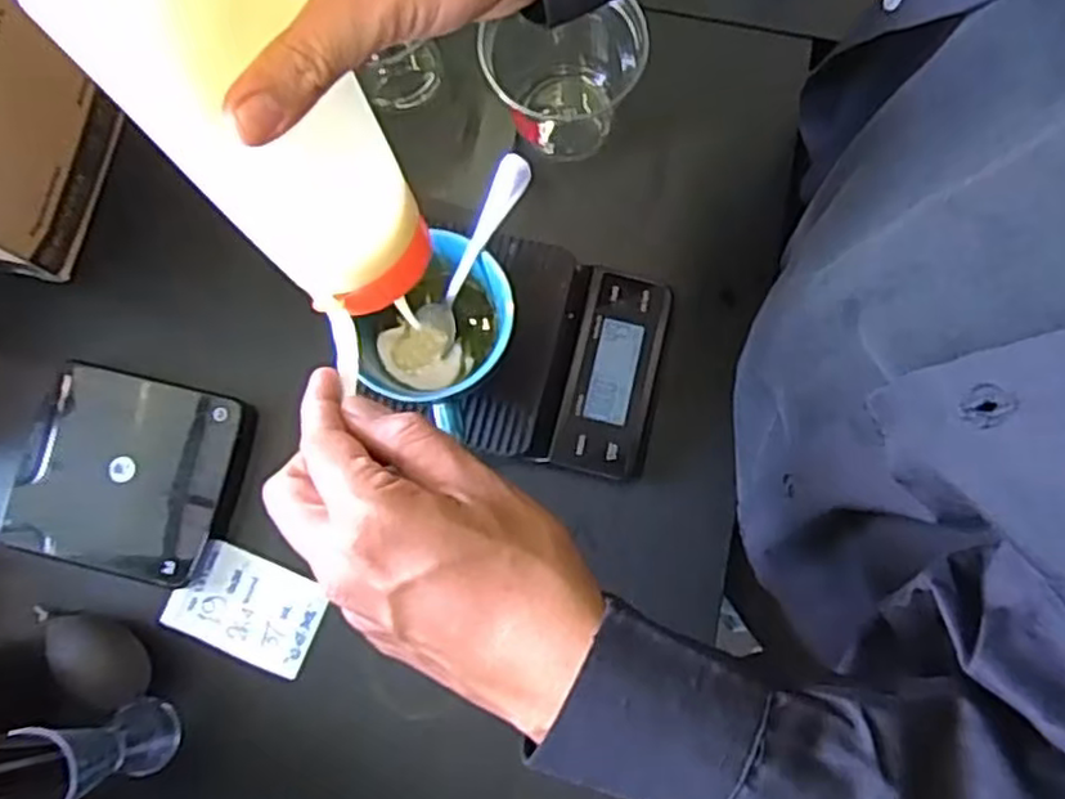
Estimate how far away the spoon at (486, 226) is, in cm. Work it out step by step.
Opposite edges: (521, 154), (434, 337)
Actual span across the view ≈ 11.0 cm
Span in the image = √((521 − 434)² + (337 − 154)²) = 203 px
Focal length ≈ 840 px
Distance = focal length × actual span ÷ span in the image = 840 × 11.0 ÷ 203 = 45.5 cm
